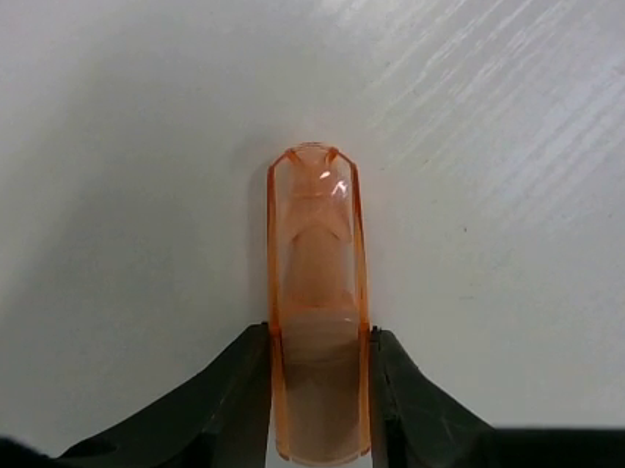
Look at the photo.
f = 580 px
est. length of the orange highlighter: 0.08 meters
